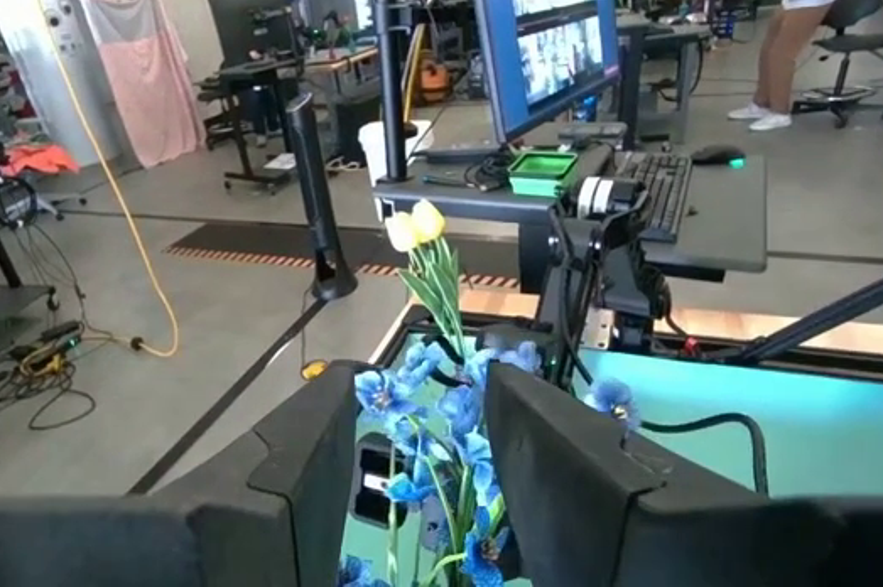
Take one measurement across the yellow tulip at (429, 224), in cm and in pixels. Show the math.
True span ≈ 4.9 cm
Edge pixels: (423, 199), (433, 240)
Span in pixels = √((433 − 423)² + (240 − 199)²) = 42 px
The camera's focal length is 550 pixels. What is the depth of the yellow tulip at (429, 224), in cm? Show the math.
Depth = focal length × true span / span in pixels = 550 × 4.9 / 42 = 64.2 cm
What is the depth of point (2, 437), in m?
2.295
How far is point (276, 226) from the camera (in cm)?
391.5
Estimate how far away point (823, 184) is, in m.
3.322
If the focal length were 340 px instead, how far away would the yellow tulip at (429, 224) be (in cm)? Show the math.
Depth = focal length × true span / span in pixels = 340 × 4.9 / 42 = 39.7 cm
